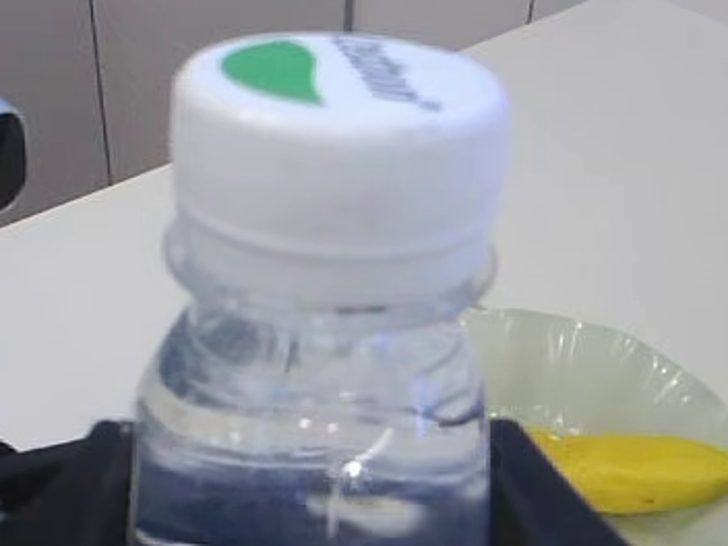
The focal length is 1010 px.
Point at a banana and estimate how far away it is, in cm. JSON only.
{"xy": [638, 468], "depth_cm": 55.1}
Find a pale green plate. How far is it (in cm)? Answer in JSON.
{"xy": [617, 377], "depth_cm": 62.1}
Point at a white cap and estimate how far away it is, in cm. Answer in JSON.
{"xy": [338, 139], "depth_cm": 10.5}
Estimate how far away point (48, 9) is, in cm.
135.9
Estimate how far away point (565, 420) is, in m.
0.630
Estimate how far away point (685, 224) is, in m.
0.832
